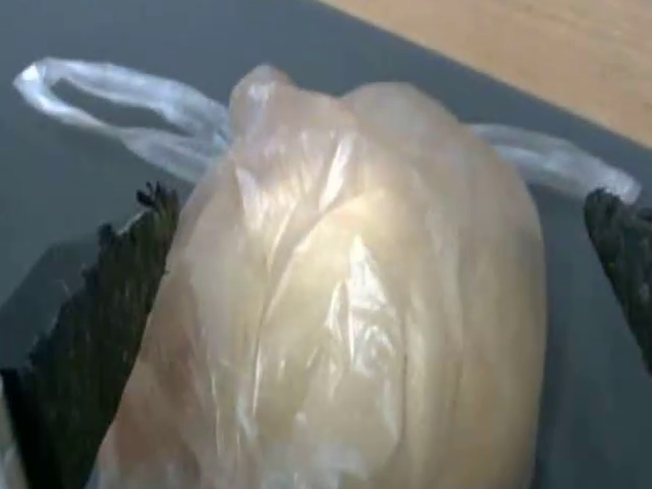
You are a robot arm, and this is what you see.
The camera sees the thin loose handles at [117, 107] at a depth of 6.6 in.
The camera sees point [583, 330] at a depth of 5.1 in.
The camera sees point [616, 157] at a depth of 6.3 in.
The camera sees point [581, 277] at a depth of 5.4 in.
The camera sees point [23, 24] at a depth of 7.5 in.
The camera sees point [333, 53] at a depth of 7.2 in.
